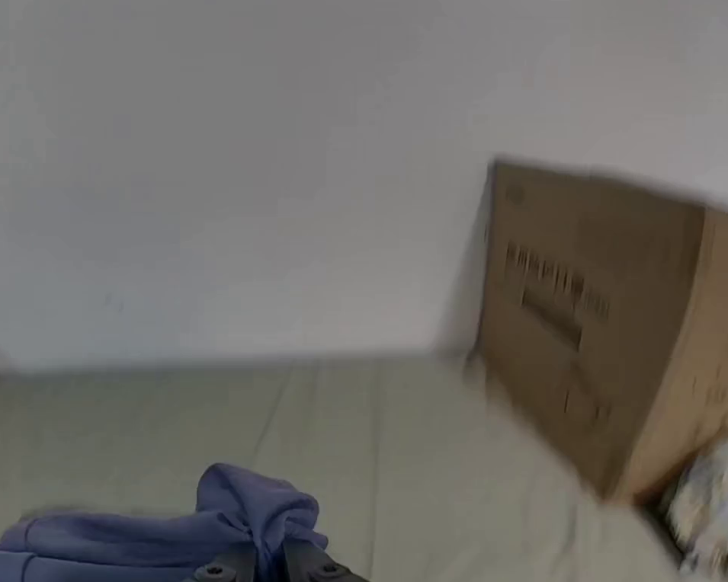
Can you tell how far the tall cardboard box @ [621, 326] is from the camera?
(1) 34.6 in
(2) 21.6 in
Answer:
2
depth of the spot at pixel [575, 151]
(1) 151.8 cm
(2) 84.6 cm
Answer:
2
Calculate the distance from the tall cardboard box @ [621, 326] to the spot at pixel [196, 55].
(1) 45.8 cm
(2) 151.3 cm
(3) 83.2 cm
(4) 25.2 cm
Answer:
3
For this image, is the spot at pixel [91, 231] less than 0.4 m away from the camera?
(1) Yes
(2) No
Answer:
2
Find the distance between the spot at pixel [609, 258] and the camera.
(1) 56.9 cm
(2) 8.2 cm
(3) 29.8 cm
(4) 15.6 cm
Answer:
1
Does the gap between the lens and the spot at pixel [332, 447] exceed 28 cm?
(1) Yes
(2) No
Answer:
1
